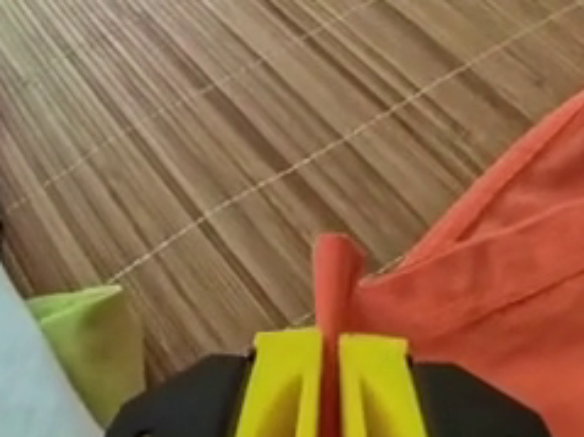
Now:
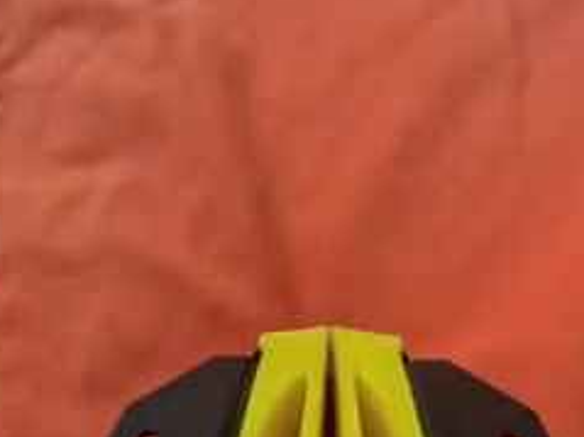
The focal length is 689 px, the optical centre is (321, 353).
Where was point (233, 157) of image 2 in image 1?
out of view
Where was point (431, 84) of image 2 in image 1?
out of view
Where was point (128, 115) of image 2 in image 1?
out of view
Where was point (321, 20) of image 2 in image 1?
out of view
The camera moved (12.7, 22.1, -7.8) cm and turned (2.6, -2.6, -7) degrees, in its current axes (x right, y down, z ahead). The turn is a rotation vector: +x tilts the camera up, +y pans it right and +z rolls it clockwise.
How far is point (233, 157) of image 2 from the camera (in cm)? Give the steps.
In image 1: out of view, so can't triangulate
Depth by eye ≈ 20.3 cm
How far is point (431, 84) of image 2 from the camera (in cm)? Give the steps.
In image 1: out of view, so can't triangulate
Depth by eye ≈ 21.4 cm
